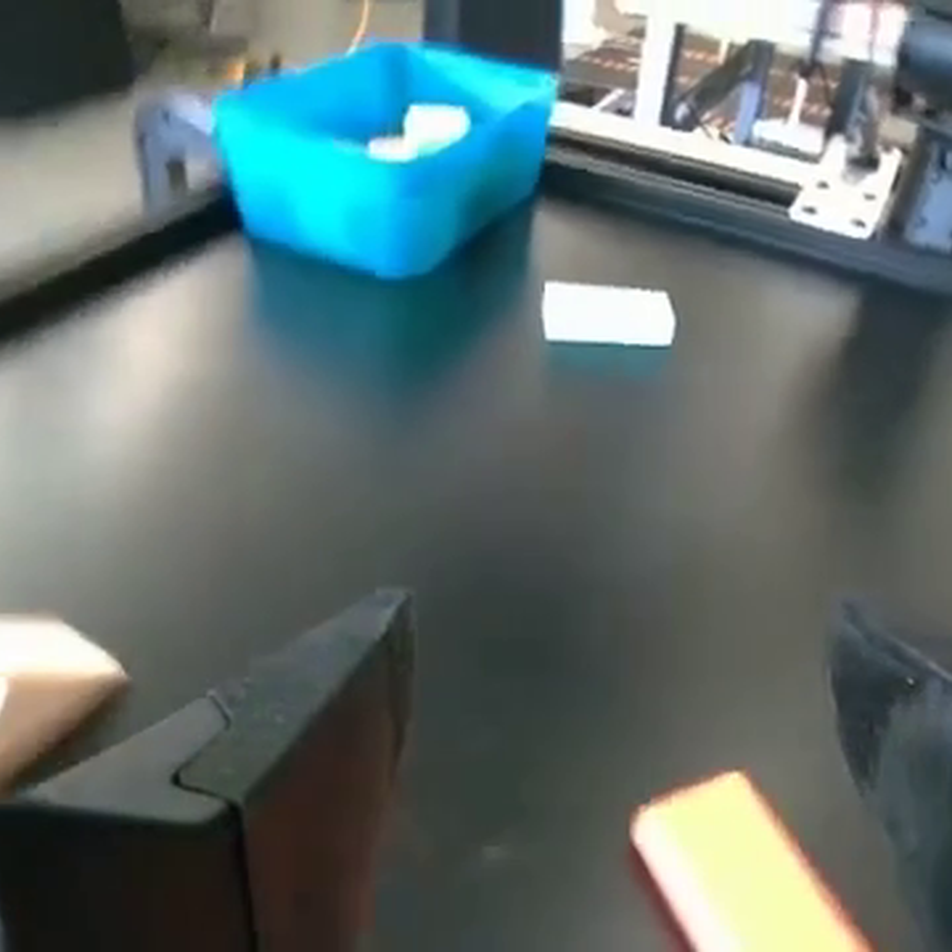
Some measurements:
Question: Direction check: does moving the orange bar to the blue bin located at (371,212) mean going left or right in the image?
Answer: left

Question: Judging by depth from the camera, is the orange bar farther or closer than the blue bin located at (371,212)?
Answer: closer

